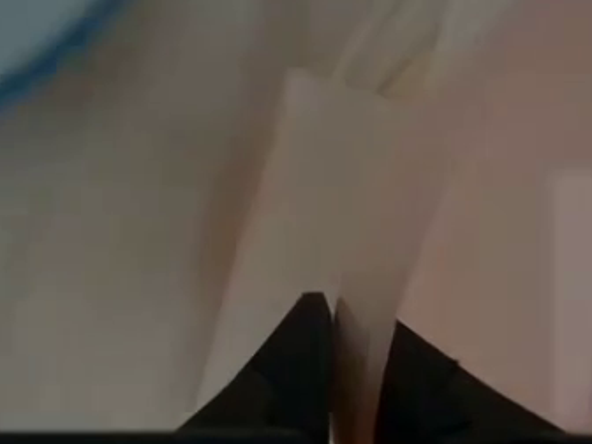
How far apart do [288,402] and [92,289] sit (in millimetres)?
136

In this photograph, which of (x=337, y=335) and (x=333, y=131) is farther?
(x=333, y=131)

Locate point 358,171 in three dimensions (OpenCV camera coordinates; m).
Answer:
(0.022, -0.017, 0.201)

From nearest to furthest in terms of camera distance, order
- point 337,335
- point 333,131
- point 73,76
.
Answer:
point 337,335
point 73,76
point 333,131

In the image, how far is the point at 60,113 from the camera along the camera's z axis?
17.7 cm

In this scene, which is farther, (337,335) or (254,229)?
(254,229)

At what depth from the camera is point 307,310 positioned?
9.5cm

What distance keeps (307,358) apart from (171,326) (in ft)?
0.406

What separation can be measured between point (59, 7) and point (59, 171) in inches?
2.64

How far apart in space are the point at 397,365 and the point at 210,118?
13.2 centimetres

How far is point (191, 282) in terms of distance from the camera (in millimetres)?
191

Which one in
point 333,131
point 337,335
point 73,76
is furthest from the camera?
point 333,131

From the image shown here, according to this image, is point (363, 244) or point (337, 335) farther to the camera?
point (363, 244)

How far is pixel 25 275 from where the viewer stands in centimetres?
17.9

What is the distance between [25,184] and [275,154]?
0.080m

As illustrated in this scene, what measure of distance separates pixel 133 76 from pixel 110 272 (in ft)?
0.208

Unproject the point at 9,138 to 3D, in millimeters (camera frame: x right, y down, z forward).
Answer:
(-89, -26, 175)

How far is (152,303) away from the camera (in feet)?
0.619

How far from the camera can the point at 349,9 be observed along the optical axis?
0.195m

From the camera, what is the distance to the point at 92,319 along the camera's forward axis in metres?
0.185

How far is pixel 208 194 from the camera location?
7.47 inches

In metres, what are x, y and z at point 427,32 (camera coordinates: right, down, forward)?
(0.046, -0.066, 0.201)

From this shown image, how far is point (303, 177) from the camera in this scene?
19.6cm
